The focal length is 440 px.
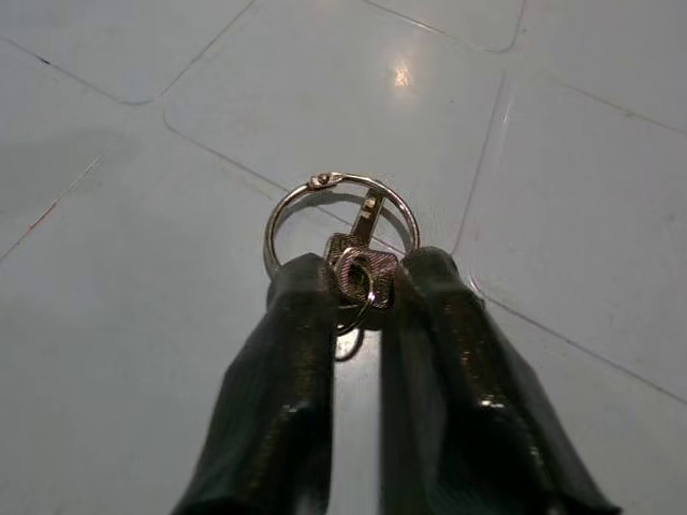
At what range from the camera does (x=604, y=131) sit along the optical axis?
157 mm

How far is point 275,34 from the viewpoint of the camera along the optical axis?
0.169 m

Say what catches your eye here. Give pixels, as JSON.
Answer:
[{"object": "large split ring", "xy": [338, 208]}]

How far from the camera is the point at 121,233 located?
117 mm

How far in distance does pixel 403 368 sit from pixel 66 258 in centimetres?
9.0

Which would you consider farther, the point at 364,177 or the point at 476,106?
the point at 476,106

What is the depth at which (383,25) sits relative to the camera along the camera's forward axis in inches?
7.04

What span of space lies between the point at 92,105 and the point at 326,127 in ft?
0.251

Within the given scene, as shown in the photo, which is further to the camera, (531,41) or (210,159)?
(531,41)

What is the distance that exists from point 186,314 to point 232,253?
20 mm

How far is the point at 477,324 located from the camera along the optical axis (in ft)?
0.229

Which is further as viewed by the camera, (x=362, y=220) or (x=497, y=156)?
(x=497, y=156)

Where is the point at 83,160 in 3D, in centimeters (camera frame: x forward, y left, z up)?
(12.9, 7.6, 2.7)

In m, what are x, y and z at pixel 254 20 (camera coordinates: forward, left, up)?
(0.172, 0.033, 0.091)

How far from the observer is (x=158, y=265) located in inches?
4.43

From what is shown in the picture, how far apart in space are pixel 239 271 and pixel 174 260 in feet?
0.058

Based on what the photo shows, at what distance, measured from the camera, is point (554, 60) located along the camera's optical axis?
0.177 metres

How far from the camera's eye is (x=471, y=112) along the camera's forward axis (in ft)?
0.509
